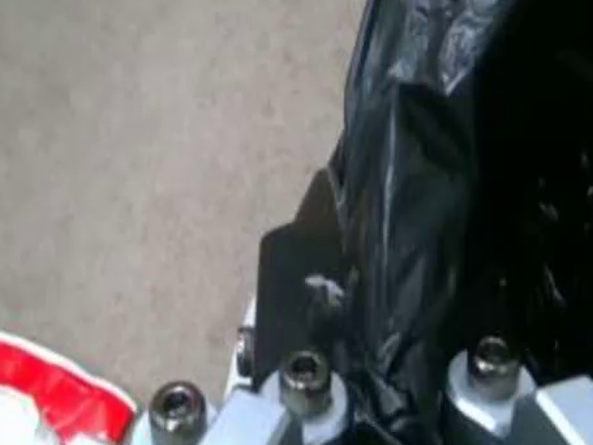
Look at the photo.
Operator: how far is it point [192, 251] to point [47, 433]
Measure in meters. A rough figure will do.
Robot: Best guess: 0.18 meters.
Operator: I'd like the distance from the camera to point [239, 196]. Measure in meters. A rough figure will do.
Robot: Estimated at 0.63 meters.
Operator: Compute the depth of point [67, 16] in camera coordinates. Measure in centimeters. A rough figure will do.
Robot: Point [67, 16] sits about 78 centimeters away.
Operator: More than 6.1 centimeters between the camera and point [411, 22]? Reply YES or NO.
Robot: YES
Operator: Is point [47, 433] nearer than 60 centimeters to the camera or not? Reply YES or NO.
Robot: YES
